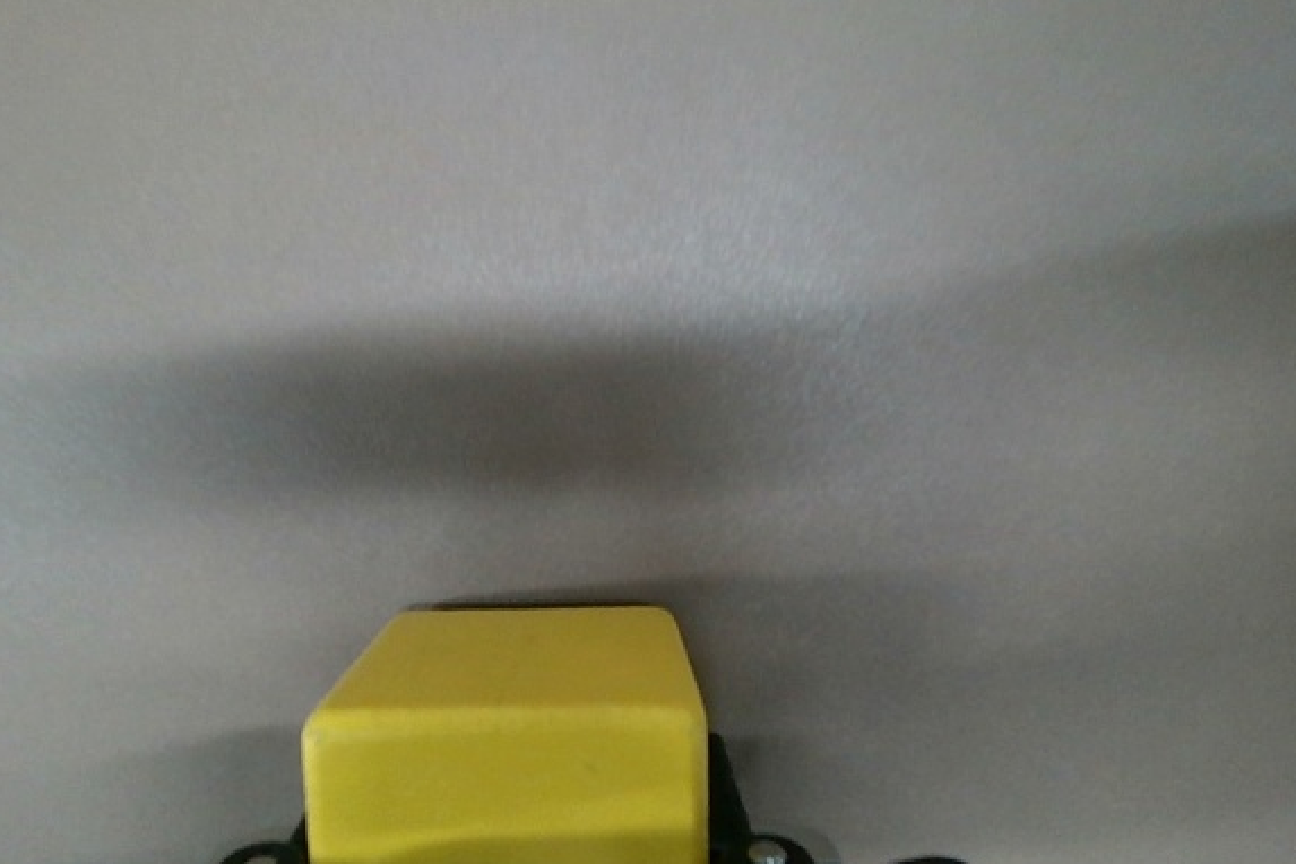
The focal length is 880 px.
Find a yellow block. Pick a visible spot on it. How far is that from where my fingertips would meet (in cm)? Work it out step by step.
Where the fingertips would meet: pixel (536, 776), depth ≈ 16.4 cm
Yellow block: pixel (505, 758), depth ≈ 11.1 cm
Forward = object depth − fingertip depth = 11.1 − 16.4 = -5.3 cm
Right of the fingertips ≈ 0.0 cm
Down from the fingertips ≈ -2.2 cm
Total distance = √(forward² + right² + down²) = √((-5.3)² + 0.0² + (-2.2)²) = 5.7 cm
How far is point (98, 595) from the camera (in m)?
0.166
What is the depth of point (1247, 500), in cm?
15.6
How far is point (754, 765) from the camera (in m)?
0.164
